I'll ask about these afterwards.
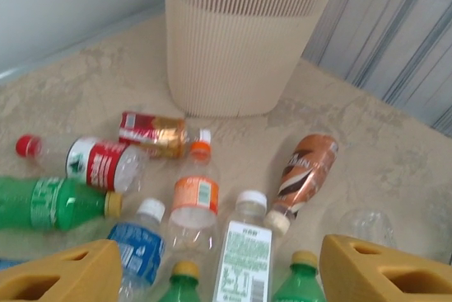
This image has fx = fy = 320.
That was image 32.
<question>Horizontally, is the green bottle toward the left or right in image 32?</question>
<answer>left</answer>
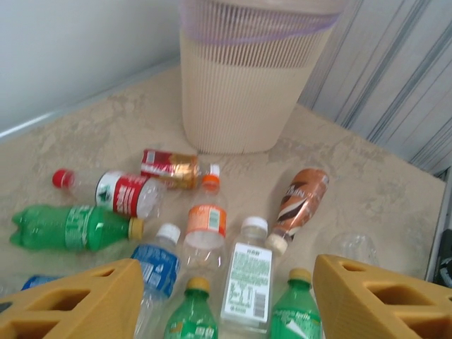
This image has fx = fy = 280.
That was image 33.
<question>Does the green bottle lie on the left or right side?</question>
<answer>left</answer>
